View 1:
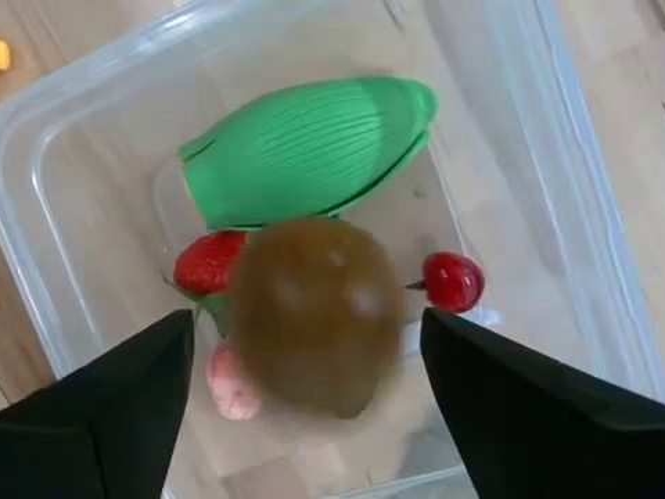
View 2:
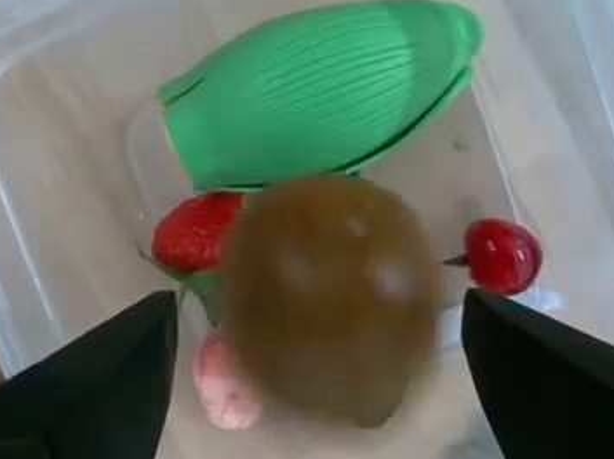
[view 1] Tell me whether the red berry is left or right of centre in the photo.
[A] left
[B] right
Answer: [B]
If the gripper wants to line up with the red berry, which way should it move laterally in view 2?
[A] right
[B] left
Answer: [A]
